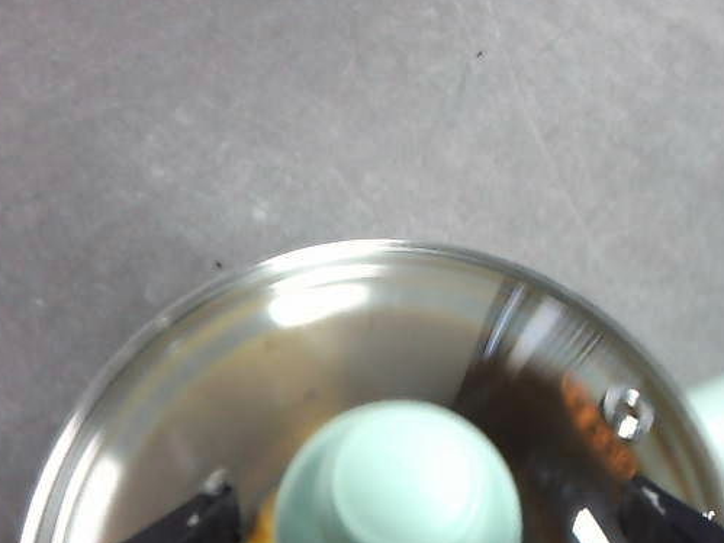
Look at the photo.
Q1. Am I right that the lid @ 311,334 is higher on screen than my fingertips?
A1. Yes.

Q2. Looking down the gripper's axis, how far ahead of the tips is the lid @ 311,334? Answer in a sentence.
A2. Projected onto the approach axis, the distance from the fingertips to the lid @ 311,334 comes to 5.5cm.

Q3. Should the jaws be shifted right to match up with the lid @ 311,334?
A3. no

